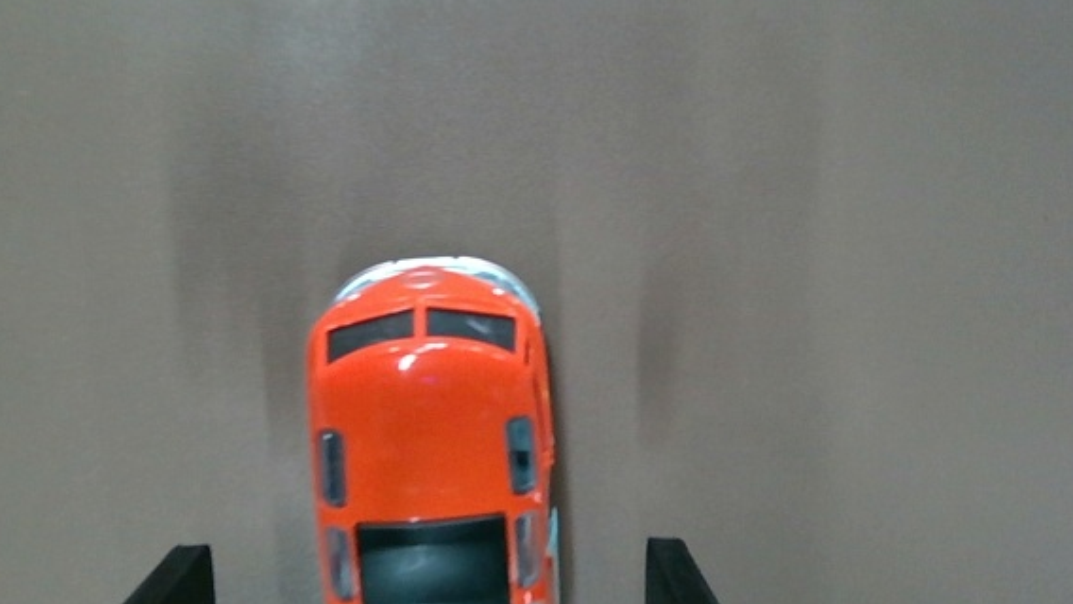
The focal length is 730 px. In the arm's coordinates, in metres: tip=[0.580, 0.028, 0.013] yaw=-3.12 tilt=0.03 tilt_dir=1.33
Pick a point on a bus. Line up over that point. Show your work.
Bus: at (431, 501)
Spot straight below the gripper: (434, 556)
Gap right in the picture ≈ 0.003 m
Gap up in the picture ≈ 0.027 m
Picture right, in the arm's axes = (cos(yaw), sin(yaw)) = (cos(-3.12), sin(-3.12)) = (-1.000, -0.022)
Picture up, in the arm's axes = (-sin(yaw), cos(yaw)) = (0.022, -1.000)
Move = gap right × picture right + gap up × picture up = 0.003 × (-1.000, -0.022) + 0.027 × (0.022, -1.000) = (-0.002, -0.027) m
Goal = tip + move = (0.580, 0.028) + (-0.002, -0.027) = (0.578, 0.001) m
Length of the move = √((-0.002)² + (-0.027)²) = 0.027 m
Lined up to begin with (within 0.02 m)? 0.027 ≥ 0.02, so no
